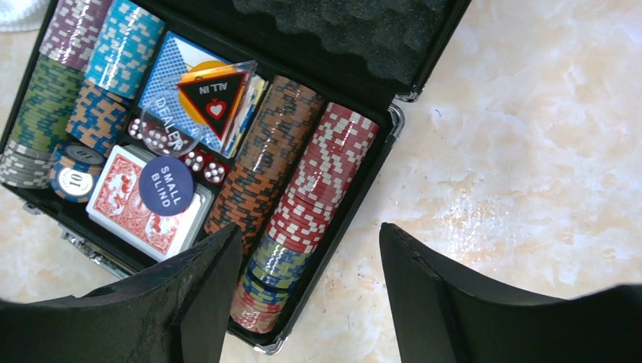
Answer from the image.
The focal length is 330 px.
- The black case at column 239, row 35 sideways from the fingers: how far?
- left: 5.4 cm
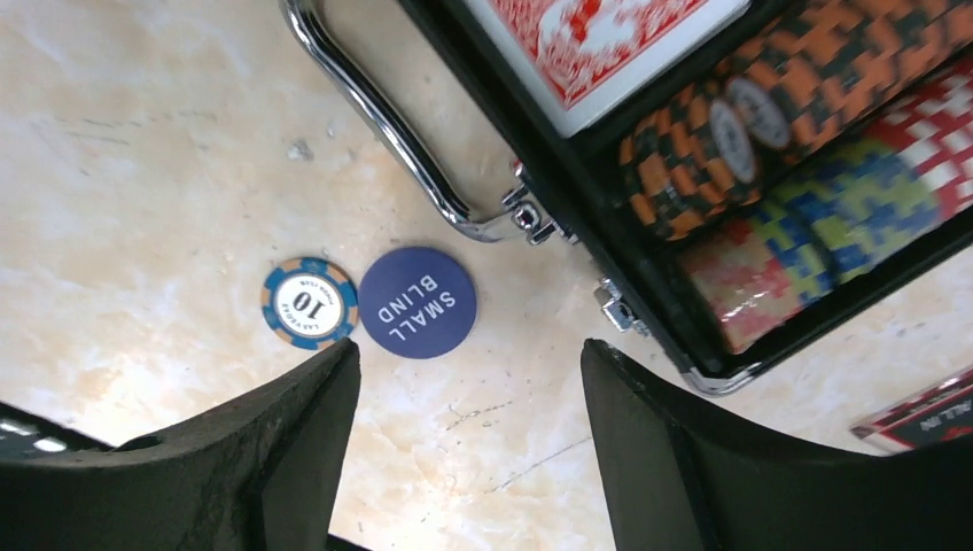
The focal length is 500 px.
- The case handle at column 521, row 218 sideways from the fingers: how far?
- right: 1.5 cm
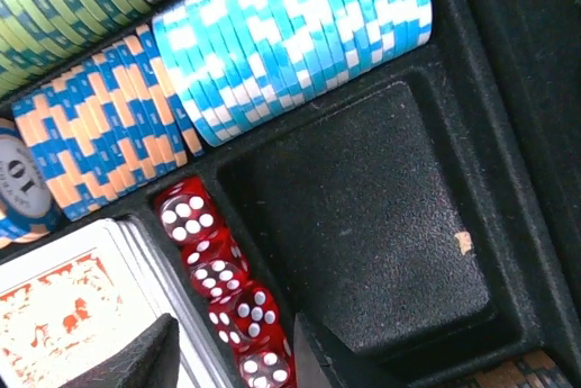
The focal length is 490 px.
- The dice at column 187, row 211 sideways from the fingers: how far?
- left: 1.6 cm
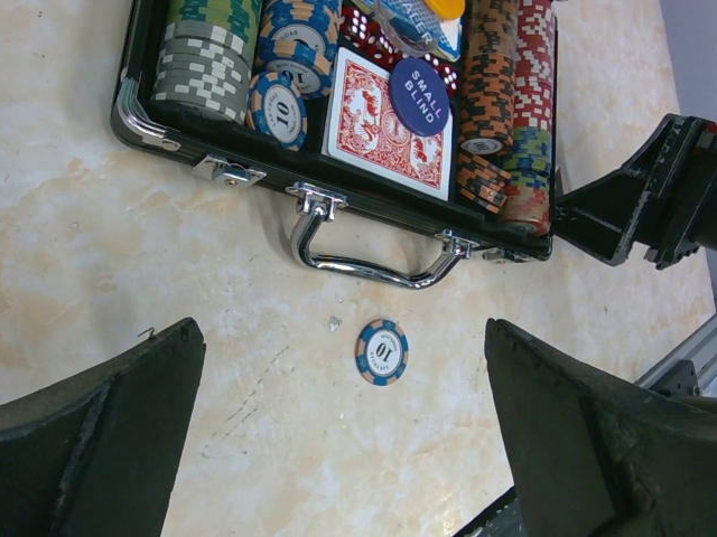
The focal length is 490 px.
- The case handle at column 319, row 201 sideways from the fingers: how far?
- left: 1.2 cm
